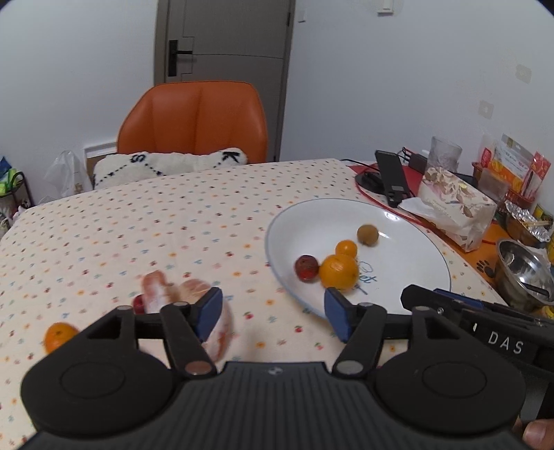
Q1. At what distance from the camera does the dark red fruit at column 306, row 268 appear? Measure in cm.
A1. 24.6 centimeters

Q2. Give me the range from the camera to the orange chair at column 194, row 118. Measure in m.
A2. 0.718 meters

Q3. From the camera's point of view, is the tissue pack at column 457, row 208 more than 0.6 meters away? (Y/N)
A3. N

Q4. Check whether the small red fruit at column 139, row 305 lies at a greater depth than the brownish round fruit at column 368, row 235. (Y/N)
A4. N

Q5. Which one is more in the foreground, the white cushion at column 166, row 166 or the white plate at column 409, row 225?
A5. the white plate

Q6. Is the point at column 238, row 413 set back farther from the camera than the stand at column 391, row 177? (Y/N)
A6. N

